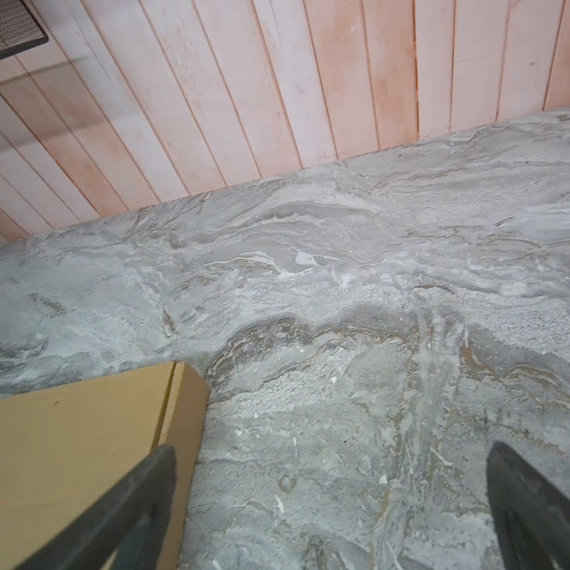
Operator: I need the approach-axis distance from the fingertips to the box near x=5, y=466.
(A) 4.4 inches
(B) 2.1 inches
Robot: (A)
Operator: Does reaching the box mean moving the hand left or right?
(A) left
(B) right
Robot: (A)
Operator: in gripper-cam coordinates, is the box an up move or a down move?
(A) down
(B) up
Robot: (A)
